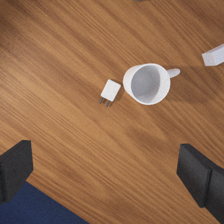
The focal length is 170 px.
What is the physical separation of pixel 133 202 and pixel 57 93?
0.383m

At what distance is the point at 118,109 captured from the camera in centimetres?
43.1

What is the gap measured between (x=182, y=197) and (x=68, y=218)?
15.03 inches

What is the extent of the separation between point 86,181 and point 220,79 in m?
0.443

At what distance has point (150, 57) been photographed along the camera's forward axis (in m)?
0.405

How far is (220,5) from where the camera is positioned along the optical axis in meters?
0.387

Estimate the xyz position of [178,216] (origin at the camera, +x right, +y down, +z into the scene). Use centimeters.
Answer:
(20.1, 31.9, 52.1)

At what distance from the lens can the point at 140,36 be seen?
392 millimetres

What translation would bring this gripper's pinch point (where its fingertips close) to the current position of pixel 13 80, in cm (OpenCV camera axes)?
(-23.8, -10.9, 27.8)

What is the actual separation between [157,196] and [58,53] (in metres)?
0.478

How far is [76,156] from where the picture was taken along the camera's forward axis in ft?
1.498

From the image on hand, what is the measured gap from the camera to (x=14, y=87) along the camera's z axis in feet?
1.325

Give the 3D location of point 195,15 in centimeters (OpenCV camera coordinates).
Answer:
(18.7, -21.8, 38.9)

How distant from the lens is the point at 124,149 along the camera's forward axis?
459 mm

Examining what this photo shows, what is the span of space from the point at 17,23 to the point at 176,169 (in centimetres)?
54.7

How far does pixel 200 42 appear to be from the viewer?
0.404 metres

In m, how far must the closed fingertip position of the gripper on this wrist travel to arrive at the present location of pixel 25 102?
0.367

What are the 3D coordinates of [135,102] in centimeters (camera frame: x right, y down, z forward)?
(5.9, -2.3, 43.0)

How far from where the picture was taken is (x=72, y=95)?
416mm
